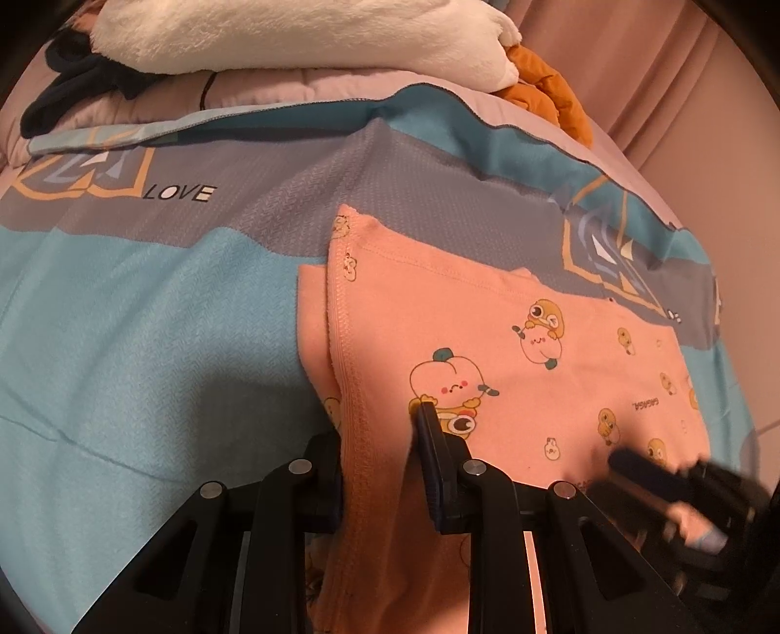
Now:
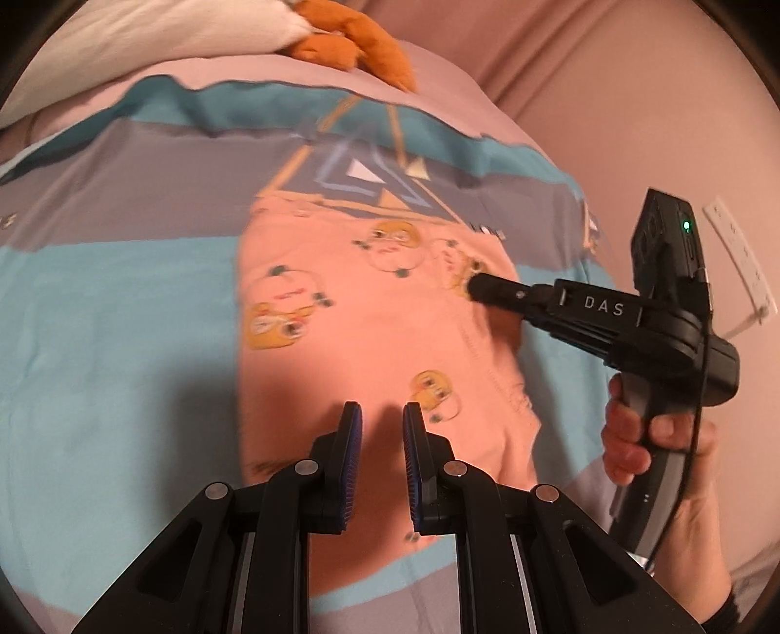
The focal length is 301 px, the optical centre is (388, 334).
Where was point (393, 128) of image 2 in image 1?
[622, 212]
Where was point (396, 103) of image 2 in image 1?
[627, 189]
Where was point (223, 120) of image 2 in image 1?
[496, 165]
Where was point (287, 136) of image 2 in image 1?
[546, 200]
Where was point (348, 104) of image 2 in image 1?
[597, 182]
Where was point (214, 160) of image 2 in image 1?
[502, 211]
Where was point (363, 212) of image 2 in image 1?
[620, 297]
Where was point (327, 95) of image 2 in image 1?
[585, 170]
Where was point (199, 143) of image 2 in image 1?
[473, 183]
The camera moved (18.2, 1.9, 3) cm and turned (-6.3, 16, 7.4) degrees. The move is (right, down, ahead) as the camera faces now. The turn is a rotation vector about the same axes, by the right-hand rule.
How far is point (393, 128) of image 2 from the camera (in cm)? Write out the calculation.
In image 1: (622, 212)
Lens distortion: too large to triangulate
Depth by eye: about 29.0 cm
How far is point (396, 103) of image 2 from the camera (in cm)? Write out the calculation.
In image 1: (627, 189)
Lens distortion: too large to triangulate
Depth by eye: about 26.5 cm
